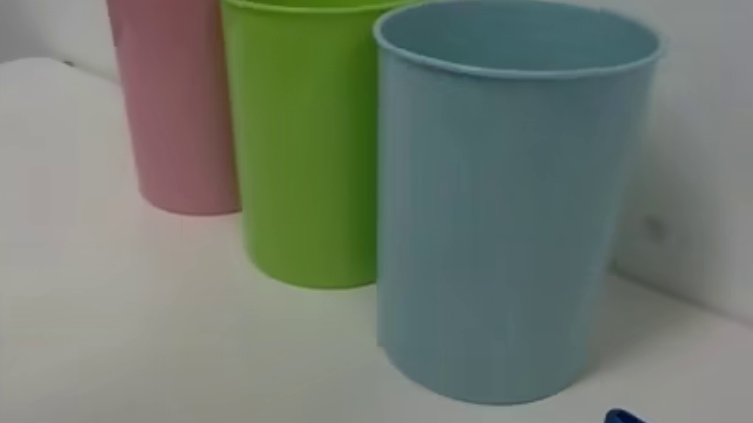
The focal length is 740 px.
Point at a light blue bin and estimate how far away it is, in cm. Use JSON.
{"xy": [504, 163], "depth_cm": 38.1}
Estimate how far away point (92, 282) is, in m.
0.593
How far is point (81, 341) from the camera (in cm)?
52.6
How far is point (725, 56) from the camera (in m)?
0.484
